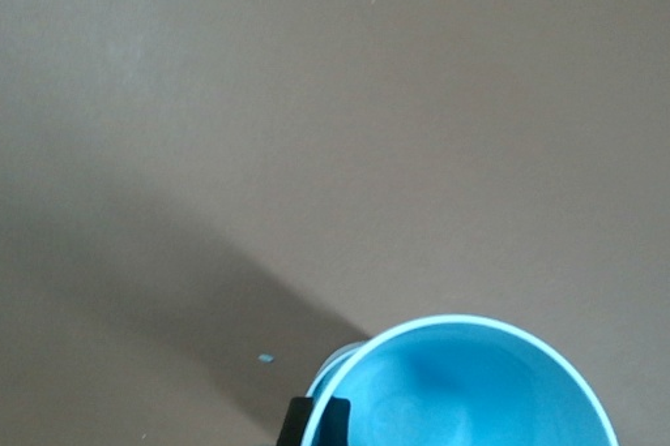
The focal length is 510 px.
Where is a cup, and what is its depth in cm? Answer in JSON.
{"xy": [466, 394], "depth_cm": 19.8}
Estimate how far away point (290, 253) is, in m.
0.292
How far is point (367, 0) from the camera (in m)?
0.305
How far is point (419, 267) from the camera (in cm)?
29.8
